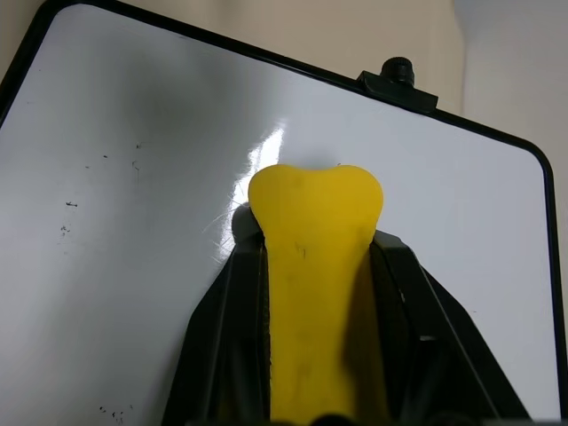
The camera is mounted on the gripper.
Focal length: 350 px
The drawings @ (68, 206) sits 9.4 cm from the camera.
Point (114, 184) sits 9.9 cm from the camera.
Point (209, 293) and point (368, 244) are 4.2 cm apart.
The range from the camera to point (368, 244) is 9.0 cm.
